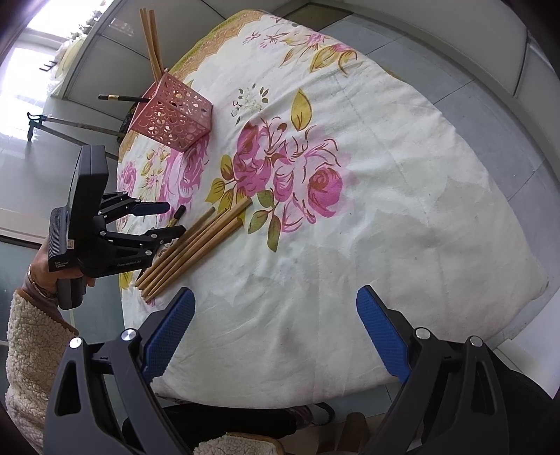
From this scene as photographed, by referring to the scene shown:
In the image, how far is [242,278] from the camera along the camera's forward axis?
0.634 feet

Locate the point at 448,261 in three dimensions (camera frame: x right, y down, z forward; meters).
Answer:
(0.108, 0.019, 0.102)

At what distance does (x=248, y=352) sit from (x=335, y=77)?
0.28 m

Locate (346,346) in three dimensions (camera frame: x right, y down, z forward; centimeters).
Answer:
(5.0, 8.1, 13.2)

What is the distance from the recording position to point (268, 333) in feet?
0.55

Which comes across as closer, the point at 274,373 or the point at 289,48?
the point at 274,373

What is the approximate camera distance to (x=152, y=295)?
278mm

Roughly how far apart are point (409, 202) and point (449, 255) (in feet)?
0.15

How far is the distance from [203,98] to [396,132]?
10.81 inches

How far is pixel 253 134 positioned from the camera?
216 millimetres

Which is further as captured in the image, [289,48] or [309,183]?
[289,48]

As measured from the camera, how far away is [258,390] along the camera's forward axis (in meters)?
0.16

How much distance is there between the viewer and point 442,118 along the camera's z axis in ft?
0.37

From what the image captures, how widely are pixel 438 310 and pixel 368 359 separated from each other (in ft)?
0.19

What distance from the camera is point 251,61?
0.26 m

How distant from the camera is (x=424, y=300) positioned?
108mm

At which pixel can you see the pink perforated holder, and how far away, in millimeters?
[173,113], 221 millimeters

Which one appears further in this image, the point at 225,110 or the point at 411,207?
the point at 225,110
